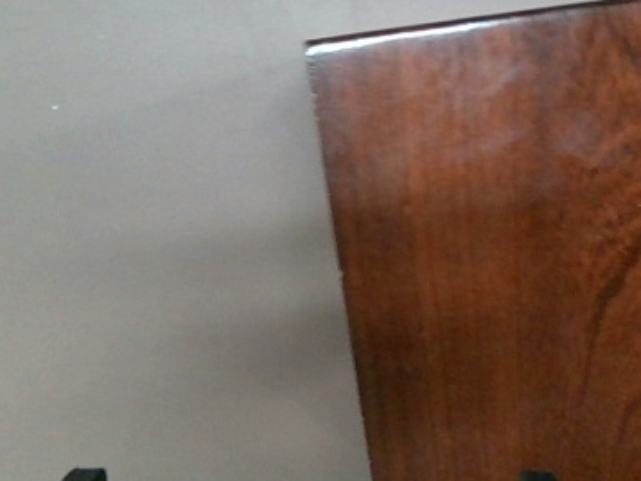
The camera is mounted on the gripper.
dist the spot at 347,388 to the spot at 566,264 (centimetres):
28.4
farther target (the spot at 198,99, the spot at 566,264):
spot at 198,99
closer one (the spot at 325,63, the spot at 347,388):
spot at 325,63
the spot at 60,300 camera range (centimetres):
57.2
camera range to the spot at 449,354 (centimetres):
35.6
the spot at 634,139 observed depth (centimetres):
33.0
